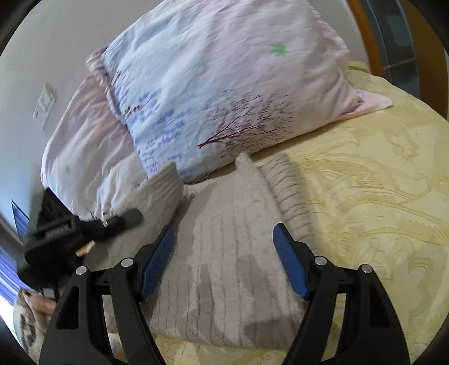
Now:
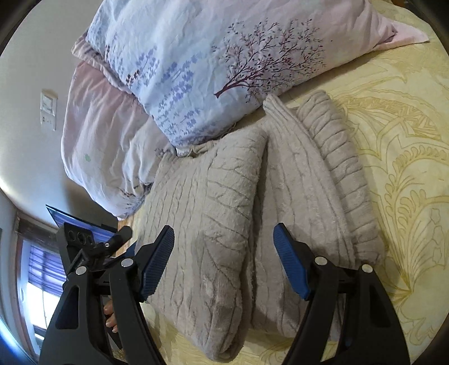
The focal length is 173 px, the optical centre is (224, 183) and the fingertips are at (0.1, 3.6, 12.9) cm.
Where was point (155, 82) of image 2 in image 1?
[151, 122]
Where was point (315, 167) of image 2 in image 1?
[270, 210]
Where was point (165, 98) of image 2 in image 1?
[155, 138]
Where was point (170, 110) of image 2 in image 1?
[157, 150]
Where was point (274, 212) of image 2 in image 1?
[234, 244]
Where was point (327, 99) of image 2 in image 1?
[287, 160]
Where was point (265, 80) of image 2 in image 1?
[240, 141]
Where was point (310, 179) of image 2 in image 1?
[266, 219]
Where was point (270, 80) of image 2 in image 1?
[245, 141]
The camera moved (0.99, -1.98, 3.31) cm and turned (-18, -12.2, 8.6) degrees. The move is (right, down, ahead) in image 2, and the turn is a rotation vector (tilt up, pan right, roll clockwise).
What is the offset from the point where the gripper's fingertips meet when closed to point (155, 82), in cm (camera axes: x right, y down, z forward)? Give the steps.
Match in image 1: (151, 122)
Lens distortion: too large to triangulate
Estimated depth: about 19.6 cm
Right of the camera: about -9.5 cm
Down from the camera: about -13.8 cm
Offset = (right, down, depth) - fingertips = (-9.5, -13.8, 19.6) - (0.1, 3.6, 12.9) = (-9.6, -17.4, 6.7) cm
Between the fingers? no
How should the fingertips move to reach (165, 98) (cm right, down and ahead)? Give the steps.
Match in image 1: (155, 138)
Lens distortion: large, but it mostly cancels out here
Without the rotation = (155, 138) rotated by (18, 12.2, -8.6) degrees = (179, 88)
Disparity in x = 179 - 165 = 14 px
Pixels from centre = 179 - 224 = -45 px
Depth = (focal length * move right - pixels from centre * move ahead) / disparity = (173 * 0.99 - (-45) * 3.31) / 14 = (171.27 - (-148.95)) / 14 = 320.22 / 14 = 22.9 cm
Right of the camera: about -8.9 cm
Down from the camera: about -12.9 cm
Offset = (right, down, depth) - fingertips = (-8.9, -12.9, 22.9) - (0.1, 3.6, 12.9) = (-9.0, -16.5, 10.0) cm
Between the fingers? no
